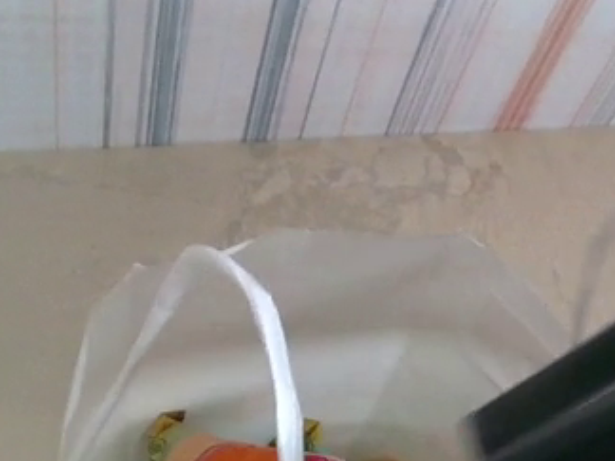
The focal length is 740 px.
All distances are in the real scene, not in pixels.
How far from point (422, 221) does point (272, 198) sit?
129 mm

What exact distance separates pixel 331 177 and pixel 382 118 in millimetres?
84

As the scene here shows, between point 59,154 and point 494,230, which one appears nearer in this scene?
point 59,154

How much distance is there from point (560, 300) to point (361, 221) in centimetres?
18.1

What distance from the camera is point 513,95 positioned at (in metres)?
0.709

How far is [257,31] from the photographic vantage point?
0.560 metres

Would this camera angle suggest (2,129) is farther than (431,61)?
No

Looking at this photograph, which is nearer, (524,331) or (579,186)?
(524,331)

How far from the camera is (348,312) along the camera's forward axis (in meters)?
0.280

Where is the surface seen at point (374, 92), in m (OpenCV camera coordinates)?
(0.060, -0.120, 0.646)

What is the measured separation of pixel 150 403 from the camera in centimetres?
27.6

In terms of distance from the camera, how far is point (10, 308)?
1.589 ft

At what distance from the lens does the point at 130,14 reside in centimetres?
51.7

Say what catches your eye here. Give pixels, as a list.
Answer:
- handle (281,380)

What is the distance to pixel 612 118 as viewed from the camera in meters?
0.790

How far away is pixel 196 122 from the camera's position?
1.993 ft

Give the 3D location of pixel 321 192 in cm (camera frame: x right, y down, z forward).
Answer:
(1.3, -3.1, 62.0)

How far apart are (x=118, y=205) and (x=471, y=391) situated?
1.147 ft
